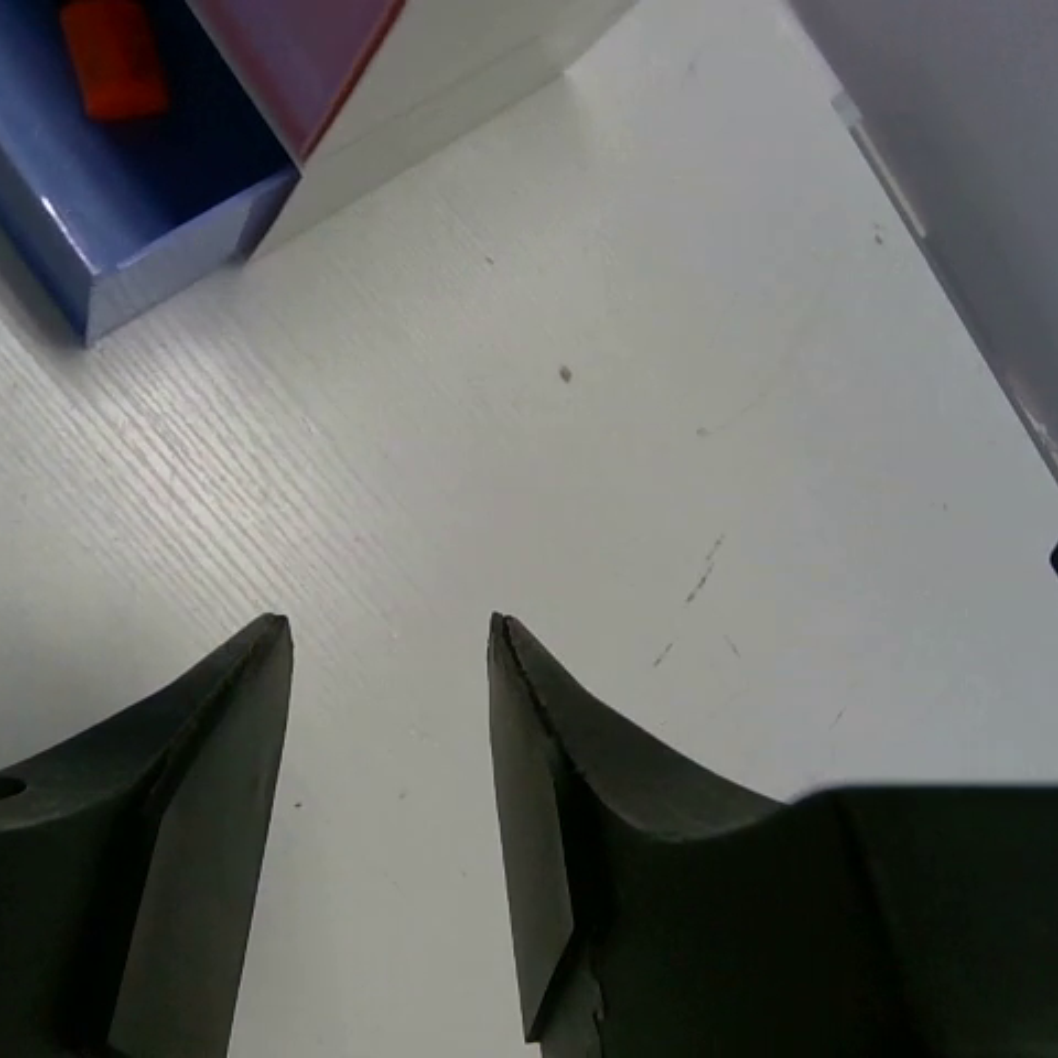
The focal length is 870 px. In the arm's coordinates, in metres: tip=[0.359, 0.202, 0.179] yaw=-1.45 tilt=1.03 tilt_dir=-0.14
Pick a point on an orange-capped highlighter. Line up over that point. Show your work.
Orange-capped highlighter: pixel (106, 31)
Spot straight below the gripper: (220, 625)
Error right in the image ≈ -0.047 m
Error up in the image ≈ 0.188 m
Image right, in the arm's axes = (cos(yaw), sin(yaw)) = (cos(-1.45), sin(-1.45)) = (0.121, -0.993)
Image up, in the arm's axes = (-sin(yaw), cos(yaw)) = (0.993, 0.121)
Move = error right × image right + error up × image up = -0.047 × (0.121, -0.993) + 0.188 × (0.993, 0.121) = (0.181, 0.069) m
Goal = tip + move = (0.359, 0.202) + (0.181, 0.069) = (0.540, 0.271) m
Length of the move = √(0.181² + 0.069²) = 0.194 m
Lined up before the move (within 0.02 m)? 0.194 ≥ 0.02, so no
